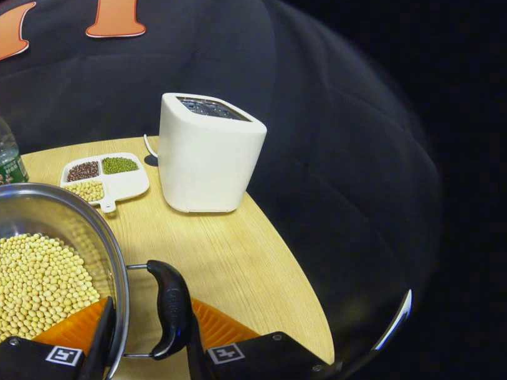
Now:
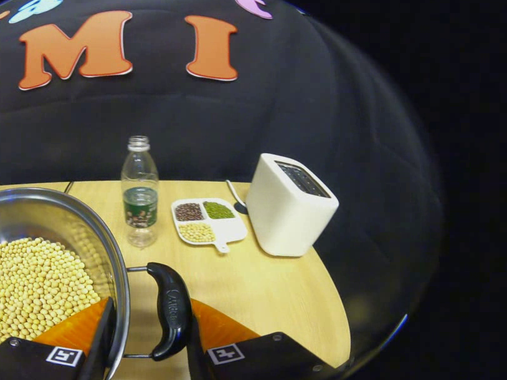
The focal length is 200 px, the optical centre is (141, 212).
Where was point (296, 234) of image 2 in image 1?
[211, 178]
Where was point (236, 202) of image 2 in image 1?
[149, 155]
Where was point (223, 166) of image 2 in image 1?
[139, 121]
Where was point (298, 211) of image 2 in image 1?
[198, 142]
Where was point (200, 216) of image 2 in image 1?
[95, 174]
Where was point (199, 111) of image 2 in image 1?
[101, 69]
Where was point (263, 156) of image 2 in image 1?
[164, 96]
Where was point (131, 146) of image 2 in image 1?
out of view
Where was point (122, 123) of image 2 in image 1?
[23, 96]
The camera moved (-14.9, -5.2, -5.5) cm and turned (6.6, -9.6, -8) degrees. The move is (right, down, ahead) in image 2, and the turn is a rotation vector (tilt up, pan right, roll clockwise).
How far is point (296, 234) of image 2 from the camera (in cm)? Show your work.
Same point in image 1: (211, 178)
Lens distortion: too large to triangulate
Depth ≈ 28.0 cm
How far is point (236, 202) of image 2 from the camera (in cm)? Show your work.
Same point in image 1: (149, 155)
Lens distortion: too large to triangulate
Depth ≈ 49.0 cm
